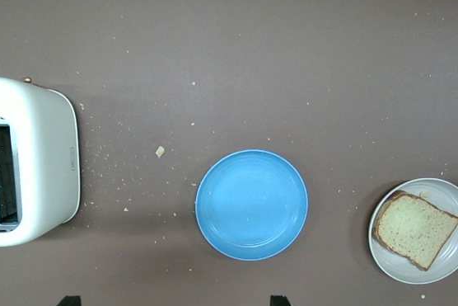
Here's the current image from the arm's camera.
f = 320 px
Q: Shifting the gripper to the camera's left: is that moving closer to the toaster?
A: yes
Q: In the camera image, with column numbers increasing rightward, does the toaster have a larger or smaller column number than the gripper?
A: smaller
